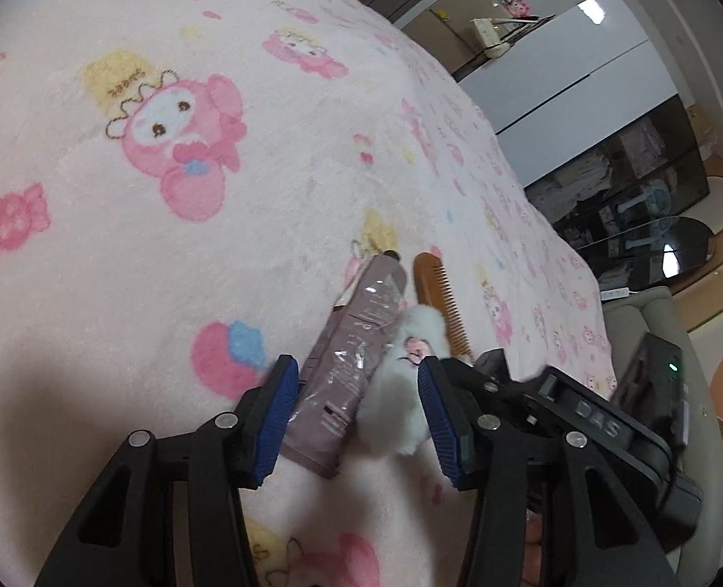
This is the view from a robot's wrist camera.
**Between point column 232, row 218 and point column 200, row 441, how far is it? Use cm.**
approx. 8.7 centimetres

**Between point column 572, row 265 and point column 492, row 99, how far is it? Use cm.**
approx. 108.2 centimetres

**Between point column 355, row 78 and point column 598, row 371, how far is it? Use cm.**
approx. 99.0 centimetres

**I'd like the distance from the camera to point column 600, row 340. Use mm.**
approx. 838 millimetres

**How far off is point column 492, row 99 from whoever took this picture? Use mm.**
approx. 1408 millimetres

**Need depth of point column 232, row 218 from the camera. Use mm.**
approx. 117 millimetres

